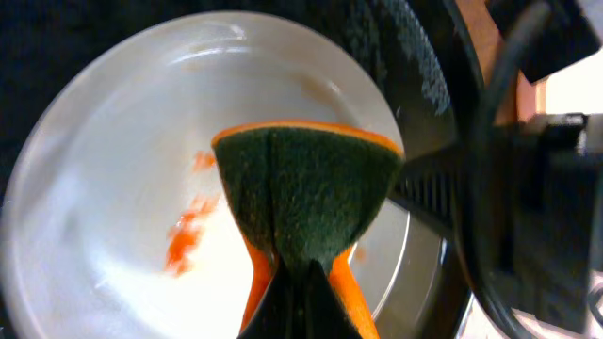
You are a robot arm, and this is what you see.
Looking at this photo, is pixel (338, 235) or pixel (193, 68) farther from where the picture was taken?
pixel (193, 68)
How far is pixel (294, 88) from me, looking through this camera? Roughly is fine.
around 17 cm
How far is pixel (331, 248) from me, looking through this camera? Roughly is fine.
around 9 cm
Give me the range from the camera to pixel (402, 181). Roughly is fine.
around 17 cm
If I'm looking through this camera, how far away is pixel (214, 223)? Roughly is fine.
around 15 cm
What depth would a depth sensor at the camera report for pixel (240, 17)? Roughly is fine.
around 15 cm
